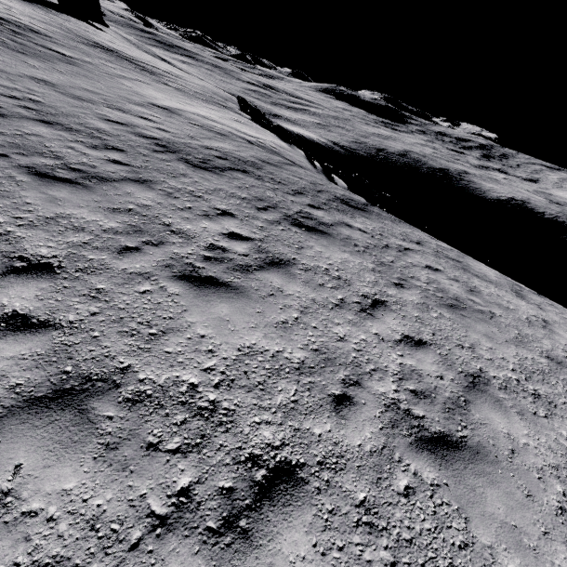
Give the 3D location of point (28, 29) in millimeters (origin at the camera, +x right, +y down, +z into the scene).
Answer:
(-16236, -16186, 18448)

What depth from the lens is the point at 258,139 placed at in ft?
53.9

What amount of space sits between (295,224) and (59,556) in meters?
7.28

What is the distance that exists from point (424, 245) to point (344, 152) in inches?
2756

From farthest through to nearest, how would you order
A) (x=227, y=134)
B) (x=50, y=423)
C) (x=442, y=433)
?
(x=227, y=134) → (x=442, y=433) → (x=50, y=423)

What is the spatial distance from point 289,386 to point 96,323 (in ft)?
8.35

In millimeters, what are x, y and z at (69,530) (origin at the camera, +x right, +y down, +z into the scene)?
(-1582, 1820, 2195)

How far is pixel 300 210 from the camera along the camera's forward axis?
9.18m

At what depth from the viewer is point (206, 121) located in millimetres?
15558

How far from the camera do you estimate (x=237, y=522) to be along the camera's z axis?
8.39 ft

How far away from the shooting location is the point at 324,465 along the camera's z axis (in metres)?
3.19

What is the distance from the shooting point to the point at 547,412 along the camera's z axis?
514 cm

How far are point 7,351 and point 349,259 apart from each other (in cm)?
645

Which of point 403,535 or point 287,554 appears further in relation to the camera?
point 403,535

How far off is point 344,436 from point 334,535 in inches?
38.6

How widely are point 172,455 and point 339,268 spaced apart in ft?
16.9

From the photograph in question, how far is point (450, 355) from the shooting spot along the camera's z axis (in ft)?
18.2

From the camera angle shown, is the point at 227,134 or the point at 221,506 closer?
the point at 221,506

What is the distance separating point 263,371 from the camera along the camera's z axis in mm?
3897

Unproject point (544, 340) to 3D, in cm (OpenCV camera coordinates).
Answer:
(631, 138, 732)

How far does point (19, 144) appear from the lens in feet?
22.1

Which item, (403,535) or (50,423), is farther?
(403,535)

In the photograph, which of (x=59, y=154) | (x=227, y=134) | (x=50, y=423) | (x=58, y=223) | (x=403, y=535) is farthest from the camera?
(x=227, y=134)
